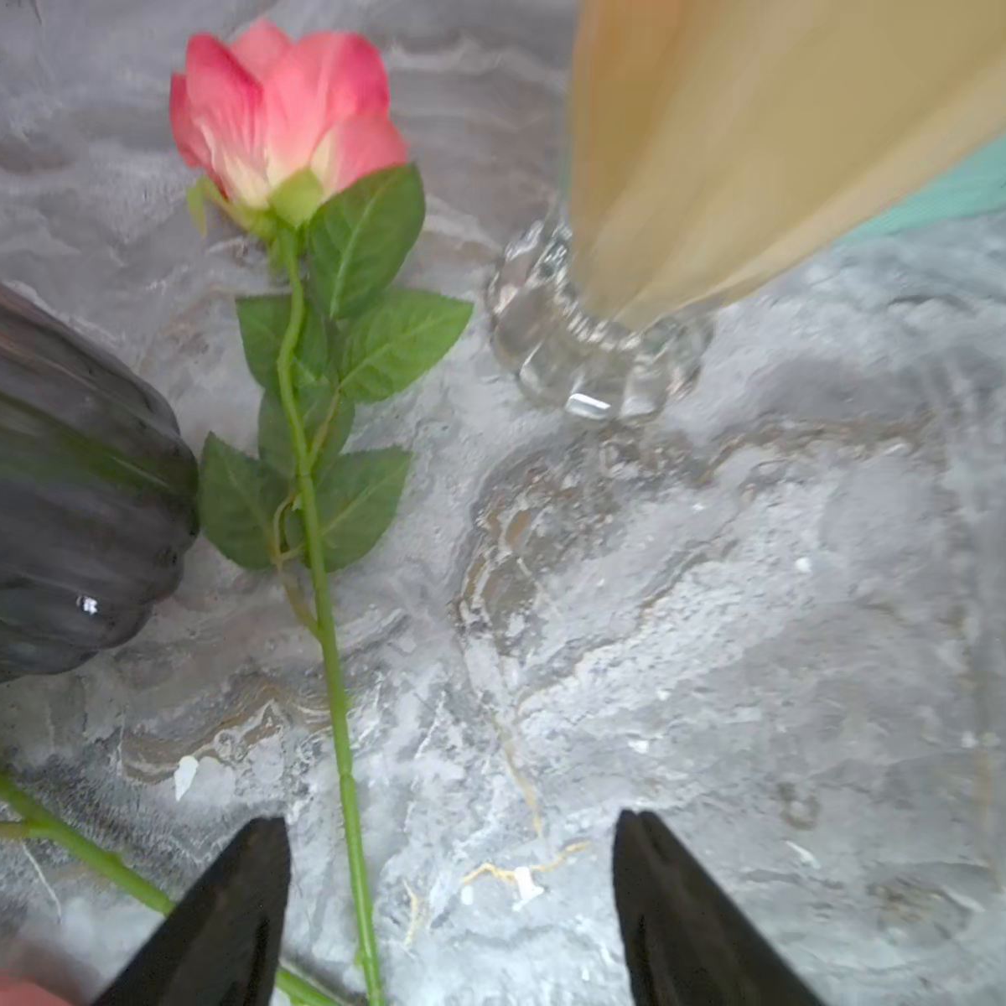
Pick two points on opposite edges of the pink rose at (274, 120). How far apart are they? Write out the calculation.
Physical span ≈ 7.0 cm
Opposite edges: (187, 163), (384, 66)
Span in pixels = √((384 − 187)² + (163 − 66)²) = 220 px
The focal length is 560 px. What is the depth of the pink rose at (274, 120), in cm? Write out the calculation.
Depth = focal length × physical span / span in pixels = 560 × 7.0 / 220 = 17.8 cm
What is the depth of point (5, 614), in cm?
13.4
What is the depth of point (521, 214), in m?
0.24
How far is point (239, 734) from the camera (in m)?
0.19
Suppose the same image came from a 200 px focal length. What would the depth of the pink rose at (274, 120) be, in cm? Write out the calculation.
Depth = focal length × physical span / span in pixels = 200 × 7.0 / 220 = 6.4 cm
